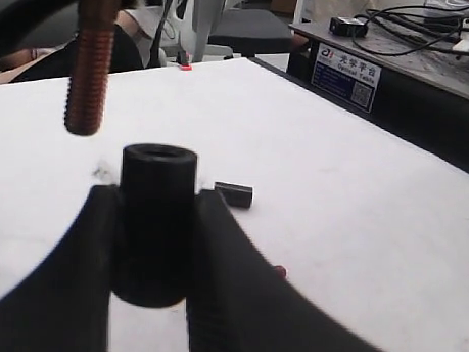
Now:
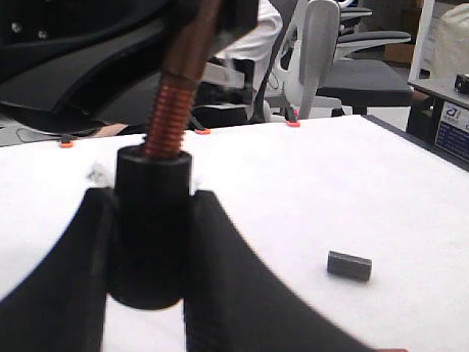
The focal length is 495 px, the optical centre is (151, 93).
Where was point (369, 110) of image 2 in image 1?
[256, 55]
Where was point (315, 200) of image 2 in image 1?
[204, 138]
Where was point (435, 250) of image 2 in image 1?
[309, 176]
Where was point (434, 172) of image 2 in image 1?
[310, 108]
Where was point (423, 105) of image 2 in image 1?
[302, 48]
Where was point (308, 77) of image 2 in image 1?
[200, 25]
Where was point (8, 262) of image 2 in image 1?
out of view
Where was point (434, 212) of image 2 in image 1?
[309, 143]
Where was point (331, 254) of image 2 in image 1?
[217, 185]
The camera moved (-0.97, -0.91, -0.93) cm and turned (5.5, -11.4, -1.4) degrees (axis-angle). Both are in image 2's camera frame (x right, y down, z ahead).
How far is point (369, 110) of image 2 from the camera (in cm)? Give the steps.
Match in image 1: (256, 55)
Lens distortion: small
Corrected for the turn = (256, 55) rotated by (-5.5, 11.4, 1.4) degrees = (365, 106)
Parallax in x = 365 − 369 = -4 px, too small to triangulate
Estimated depth ≈ 199.0 cm
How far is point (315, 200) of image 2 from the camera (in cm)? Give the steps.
Match in image 1: (204, 138)
Lens distortion: small
Corrected for the turn = (204, 138) rotated by (-5.5, 11.4, 1.4) degrees = (307, 192)
Parallax in x = 307 − 315 = -8 px, too small to triangulate
Estimated depth ≈ 54.1 cm
